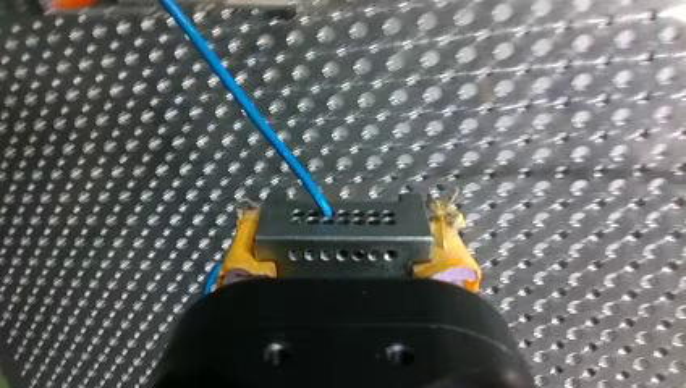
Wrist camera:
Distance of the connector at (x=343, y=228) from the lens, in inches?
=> 4.7
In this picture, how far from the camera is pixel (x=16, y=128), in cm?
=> 38.5
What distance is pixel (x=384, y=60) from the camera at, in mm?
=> 288
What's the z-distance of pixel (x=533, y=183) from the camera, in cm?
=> 29.0
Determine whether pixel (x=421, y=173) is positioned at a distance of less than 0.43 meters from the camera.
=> yes
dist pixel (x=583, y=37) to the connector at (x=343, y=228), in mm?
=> 207
